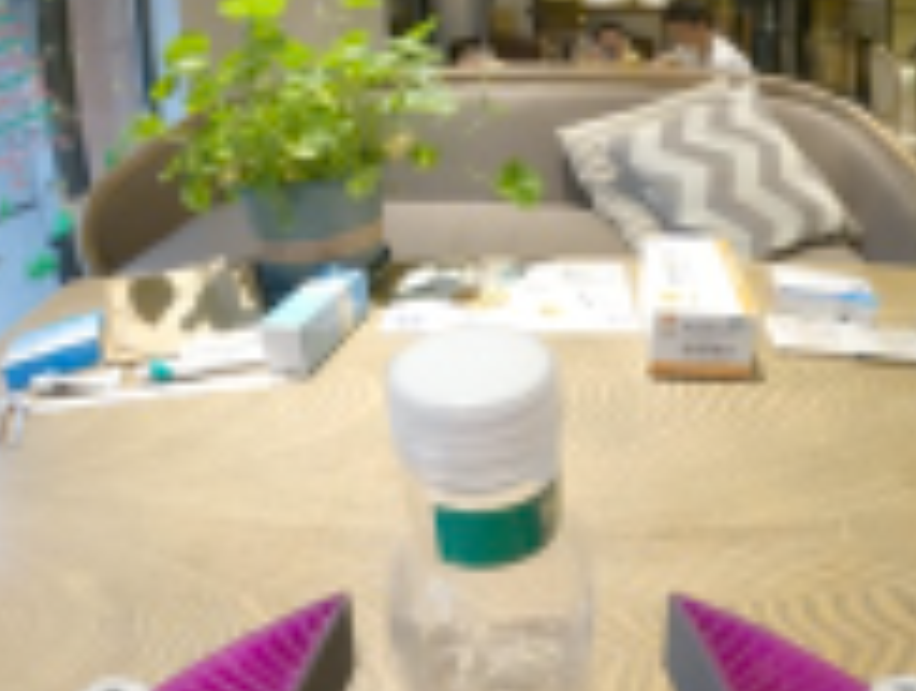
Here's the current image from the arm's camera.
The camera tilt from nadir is 62 degrees.
